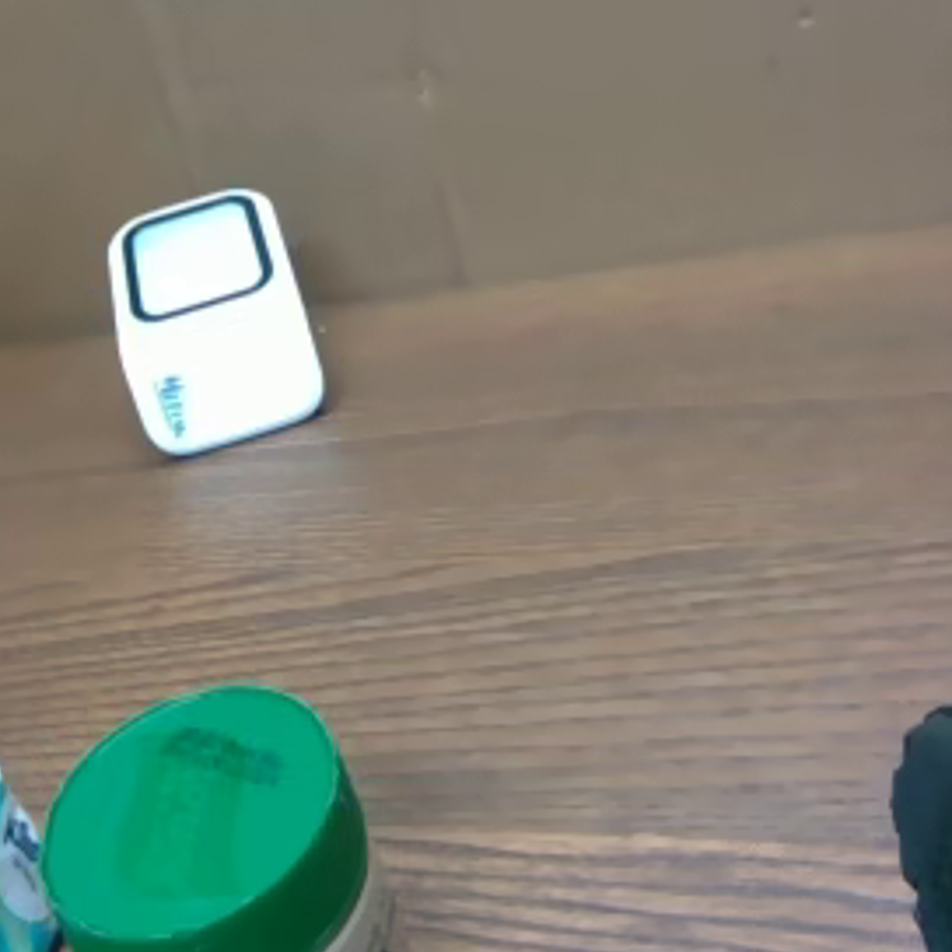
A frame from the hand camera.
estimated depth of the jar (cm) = 22.8
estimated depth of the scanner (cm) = 53.7
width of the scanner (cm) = 9.0
